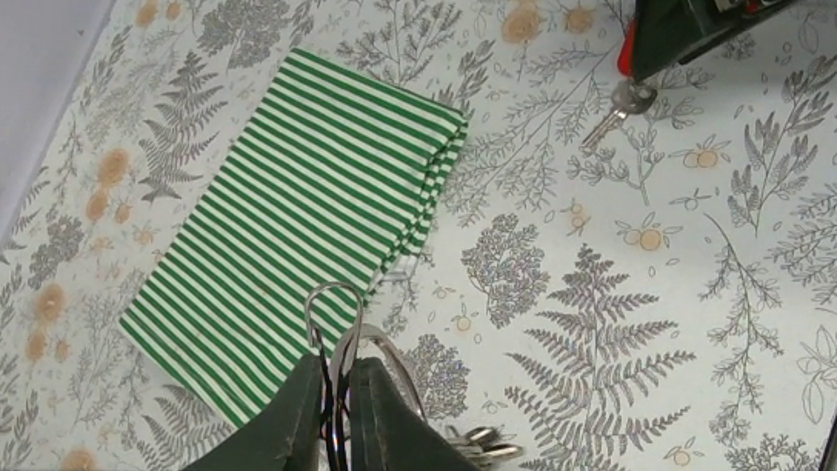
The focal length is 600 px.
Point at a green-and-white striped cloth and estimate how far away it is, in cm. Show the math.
Pixel: (325, 190)
Edge pixels: (200, 395), (394, 88)
Size in pixels = sqrt((394 - 200)**2 + (395 - 88)**2) = 363 px
Physical size ~ 26.1 cm
Depth = focal length * physical size / size in pixels = 600 * 26.1 / 363 = 43.1 cm
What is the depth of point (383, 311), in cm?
41.8
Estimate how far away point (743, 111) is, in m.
0.348
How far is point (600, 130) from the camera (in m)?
0.382
